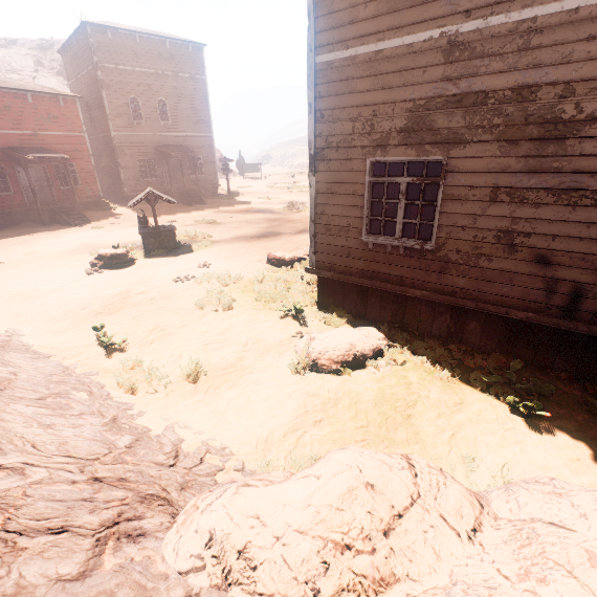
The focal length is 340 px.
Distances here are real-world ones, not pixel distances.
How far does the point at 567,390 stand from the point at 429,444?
272 centimetres

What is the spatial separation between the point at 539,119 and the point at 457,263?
2268mm

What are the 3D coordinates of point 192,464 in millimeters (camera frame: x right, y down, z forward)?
(-1174, 1839, 3630)

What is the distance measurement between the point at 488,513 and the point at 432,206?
5000 millimetres

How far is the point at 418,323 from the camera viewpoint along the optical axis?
6891 millimetres

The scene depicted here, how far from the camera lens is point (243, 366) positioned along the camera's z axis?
19.8 ft

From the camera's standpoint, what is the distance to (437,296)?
6.26 m

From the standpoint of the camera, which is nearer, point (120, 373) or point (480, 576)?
point (480, 576)

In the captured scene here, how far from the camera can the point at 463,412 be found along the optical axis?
4.85 m

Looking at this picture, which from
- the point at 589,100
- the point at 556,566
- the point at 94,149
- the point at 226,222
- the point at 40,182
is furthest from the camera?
the point at 94,149

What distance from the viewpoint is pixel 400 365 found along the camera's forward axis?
5.88 m

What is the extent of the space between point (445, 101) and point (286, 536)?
6.06m

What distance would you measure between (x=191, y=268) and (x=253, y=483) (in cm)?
1007

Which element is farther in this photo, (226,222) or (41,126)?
(41,126)

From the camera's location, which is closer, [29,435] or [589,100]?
[29,435]

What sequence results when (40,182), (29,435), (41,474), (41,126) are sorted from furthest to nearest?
1. (40,182)
2. (41,126)
3. (29,435)
4. (41,474)

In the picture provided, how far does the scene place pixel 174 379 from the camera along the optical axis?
5.72m

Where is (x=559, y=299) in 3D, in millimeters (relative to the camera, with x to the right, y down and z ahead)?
(4022, 18, 5226)

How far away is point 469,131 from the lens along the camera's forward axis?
524 cm

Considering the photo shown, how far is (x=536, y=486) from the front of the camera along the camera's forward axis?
3.22 m

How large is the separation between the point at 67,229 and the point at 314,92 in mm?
17058

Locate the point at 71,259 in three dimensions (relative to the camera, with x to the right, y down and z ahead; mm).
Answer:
(-8860, -1513, 13006)

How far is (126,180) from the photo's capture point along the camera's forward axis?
82.0 ft
